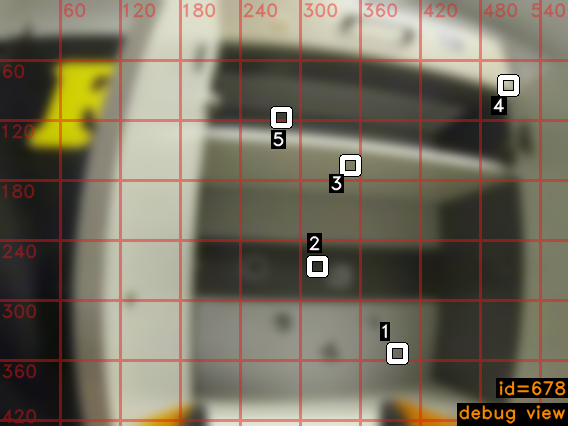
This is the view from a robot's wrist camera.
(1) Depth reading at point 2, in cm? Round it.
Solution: About 69cm.
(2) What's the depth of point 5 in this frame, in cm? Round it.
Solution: About 74cm.
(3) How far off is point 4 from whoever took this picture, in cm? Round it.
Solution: About 49cm.
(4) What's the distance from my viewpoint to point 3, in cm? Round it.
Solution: About 52cm.
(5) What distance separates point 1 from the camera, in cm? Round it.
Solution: About 67cm.
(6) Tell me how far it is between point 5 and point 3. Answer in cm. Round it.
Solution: About 29cm.
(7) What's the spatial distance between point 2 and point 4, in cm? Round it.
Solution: About 53cm.
